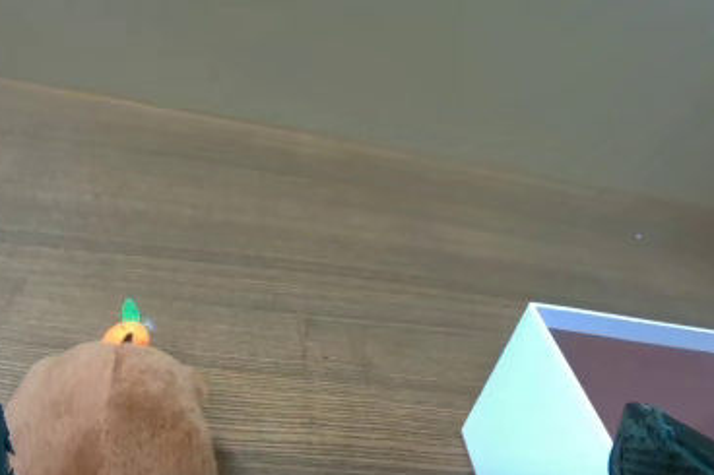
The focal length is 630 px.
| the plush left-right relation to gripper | Left |
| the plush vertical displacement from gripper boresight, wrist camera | 7.9 centimetres down |
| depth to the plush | 18.6 centimetres |
